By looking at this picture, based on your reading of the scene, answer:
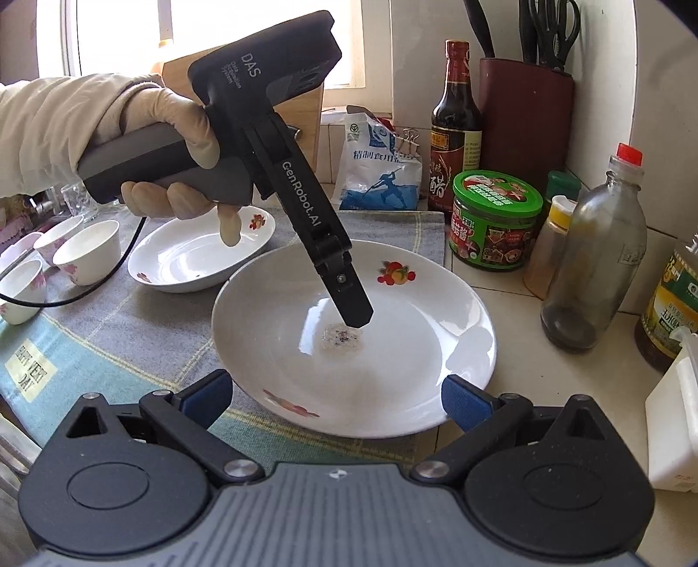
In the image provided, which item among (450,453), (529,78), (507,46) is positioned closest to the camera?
(450,453)

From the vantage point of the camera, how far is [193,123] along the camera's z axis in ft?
0.476

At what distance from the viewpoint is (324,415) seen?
7.60 inches

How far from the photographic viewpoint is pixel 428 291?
267mm

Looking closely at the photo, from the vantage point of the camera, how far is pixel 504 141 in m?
0.324

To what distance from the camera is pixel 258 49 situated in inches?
5.06

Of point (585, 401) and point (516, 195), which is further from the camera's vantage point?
point (516, 195)

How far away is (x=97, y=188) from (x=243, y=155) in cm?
10.2

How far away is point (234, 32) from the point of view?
500 millimetres

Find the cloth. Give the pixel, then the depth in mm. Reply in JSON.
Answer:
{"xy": [109, 340], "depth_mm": 276}

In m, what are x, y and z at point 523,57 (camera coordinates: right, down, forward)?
(0.251, -0.326, 0.290)

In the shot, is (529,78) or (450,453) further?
(529,78)

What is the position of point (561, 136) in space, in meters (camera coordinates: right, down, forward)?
(0.273, -0.198, 0.288)

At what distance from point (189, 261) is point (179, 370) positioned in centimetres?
17.2

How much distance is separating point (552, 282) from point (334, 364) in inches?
7.90

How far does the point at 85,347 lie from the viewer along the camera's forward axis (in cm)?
26.9

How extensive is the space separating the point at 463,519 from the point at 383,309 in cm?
23.3

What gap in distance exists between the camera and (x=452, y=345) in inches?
8.42
